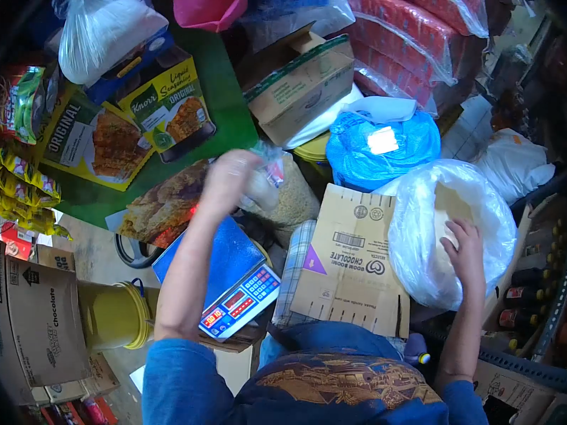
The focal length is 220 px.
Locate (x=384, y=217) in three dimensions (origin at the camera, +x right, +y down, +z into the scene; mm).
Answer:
(242, 11, 485)

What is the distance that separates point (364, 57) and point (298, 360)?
2.716 ft

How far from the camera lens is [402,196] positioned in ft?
1.364

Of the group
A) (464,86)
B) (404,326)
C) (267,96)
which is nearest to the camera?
(404,326)

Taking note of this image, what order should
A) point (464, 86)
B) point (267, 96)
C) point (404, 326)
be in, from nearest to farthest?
point (404, 326) → point (267, 96) → point (464, 86)

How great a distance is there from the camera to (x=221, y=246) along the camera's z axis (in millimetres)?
565

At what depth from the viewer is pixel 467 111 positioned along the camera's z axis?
1.079 m

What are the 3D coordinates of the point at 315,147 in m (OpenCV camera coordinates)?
(0.109, -0.227, 0.735)

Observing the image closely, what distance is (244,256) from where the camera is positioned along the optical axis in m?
0.554

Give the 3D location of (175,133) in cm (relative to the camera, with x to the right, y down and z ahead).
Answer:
(-21.8, -16.0, 38.0)

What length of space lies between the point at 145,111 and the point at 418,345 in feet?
3.296

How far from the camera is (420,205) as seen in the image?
392 millimetres

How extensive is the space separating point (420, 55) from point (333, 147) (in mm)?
371

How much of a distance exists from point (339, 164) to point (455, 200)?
33.8 cm

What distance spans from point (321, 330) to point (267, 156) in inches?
19.40

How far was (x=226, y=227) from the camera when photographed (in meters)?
0.583

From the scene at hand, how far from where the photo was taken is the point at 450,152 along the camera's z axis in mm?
976

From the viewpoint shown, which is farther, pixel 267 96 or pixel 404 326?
pixel 267 96

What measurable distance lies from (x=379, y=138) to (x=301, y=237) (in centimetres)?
34.5

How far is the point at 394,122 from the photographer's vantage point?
53.8cm

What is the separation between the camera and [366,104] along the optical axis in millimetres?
563

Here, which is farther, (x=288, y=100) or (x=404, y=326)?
(x=288, y=100)
